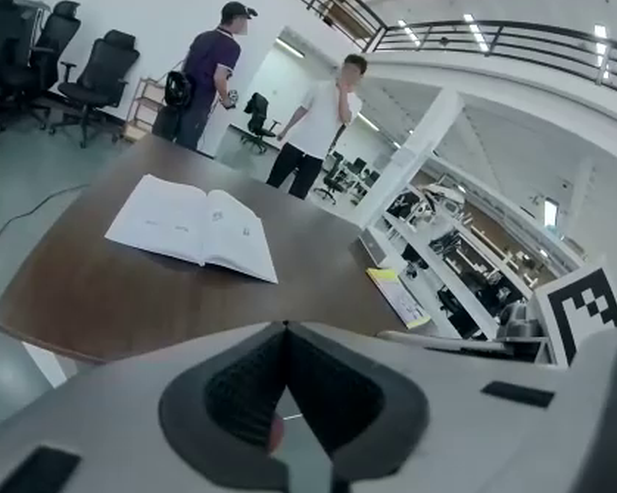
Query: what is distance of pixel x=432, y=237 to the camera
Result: Approximately 2.87 m
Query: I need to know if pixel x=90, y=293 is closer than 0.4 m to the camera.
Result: Yes
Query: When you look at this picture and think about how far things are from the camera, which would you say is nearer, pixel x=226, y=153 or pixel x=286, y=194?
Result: Pixel x=286, y=194
